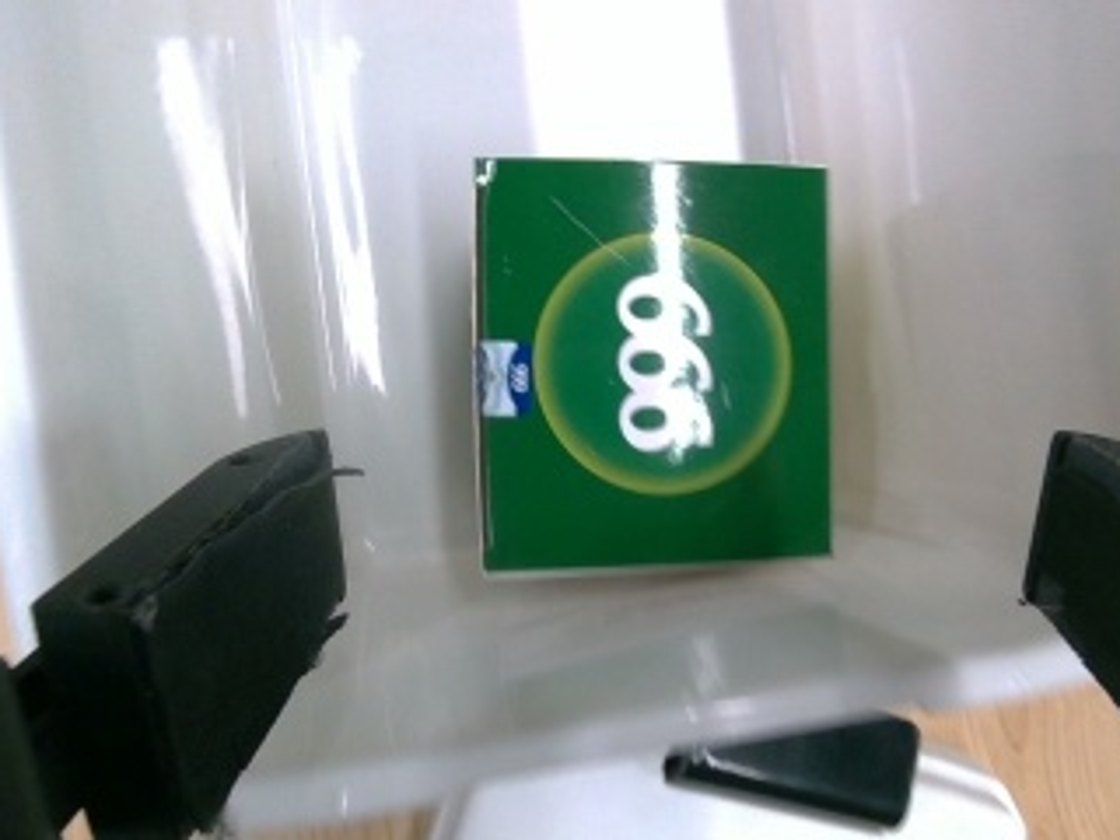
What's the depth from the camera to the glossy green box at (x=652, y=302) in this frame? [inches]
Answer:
About 6.2 in
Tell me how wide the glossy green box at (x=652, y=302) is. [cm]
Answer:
About 7.4 cm
